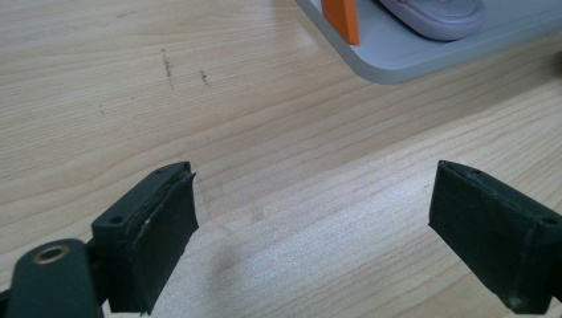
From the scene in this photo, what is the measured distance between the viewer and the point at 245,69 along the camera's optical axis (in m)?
0.19

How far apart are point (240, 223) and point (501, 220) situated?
0.326 ft

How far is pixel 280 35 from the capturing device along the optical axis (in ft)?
0.69

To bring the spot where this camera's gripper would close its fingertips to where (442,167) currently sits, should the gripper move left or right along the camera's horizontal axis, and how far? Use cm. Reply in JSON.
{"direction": "right", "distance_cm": 4.0}

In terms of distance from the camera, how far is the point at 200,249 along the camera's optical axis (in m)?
0.13

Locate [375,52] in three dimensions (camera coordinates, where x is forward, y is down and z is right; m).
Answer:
(0.185, -0.069, 0.061)

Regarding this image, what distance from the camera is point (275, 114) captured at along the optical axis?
0.17 metres

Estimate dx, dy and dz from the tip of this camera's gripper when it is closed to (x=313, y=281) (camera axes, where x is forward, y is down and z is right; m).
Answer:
(0.009, 0.045, 0.004)

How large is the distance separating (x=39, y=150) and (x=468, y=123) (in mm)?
242

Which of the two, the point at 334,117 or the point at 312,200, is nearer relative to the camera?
the point at 312,200

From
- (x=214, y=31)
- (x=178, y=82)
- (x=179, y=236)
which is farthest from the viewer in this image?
(x=214, y=31)

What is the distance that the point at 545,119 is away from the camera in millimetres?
169

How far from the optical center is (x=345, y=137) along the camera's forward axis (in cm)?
16.1

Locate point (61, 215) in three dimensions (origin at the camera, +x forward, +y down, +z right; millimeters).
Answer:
(136, 27, -105)

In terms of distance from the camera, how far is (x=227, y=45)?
20.2 centimetres

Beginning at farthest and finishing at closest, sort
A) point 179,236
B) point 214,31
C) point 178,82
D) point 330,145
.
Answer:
point 214,31 > point 178,82 > point 330,145 > point 179,236

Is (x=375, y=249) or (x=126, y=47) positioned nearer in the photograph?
(x=375, y=249)

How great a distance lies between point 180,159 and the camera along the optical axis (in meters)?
0.15

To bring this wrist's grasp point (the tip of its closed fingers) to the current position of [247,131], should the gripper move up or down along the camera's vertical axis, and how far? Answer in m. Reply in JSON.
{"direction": "up", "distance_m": 0.023}

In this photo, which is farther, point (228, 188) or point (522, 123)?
point (522, 123)

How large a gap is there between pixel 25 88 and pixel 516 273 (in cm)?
25.3

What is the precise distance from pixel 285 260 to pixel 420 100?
12.7cm

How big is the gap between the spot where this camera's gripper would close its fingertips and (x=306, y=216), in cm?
3.1

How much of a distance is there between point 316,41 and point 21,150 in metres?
0.19

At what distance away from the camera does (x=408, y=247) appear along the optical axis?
0.13 m

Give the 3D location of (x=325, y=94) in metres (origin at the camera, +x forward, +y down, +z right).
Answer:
(0.178, -0.040, 0.027)

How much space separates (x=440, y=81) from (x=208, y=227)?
0.17 m
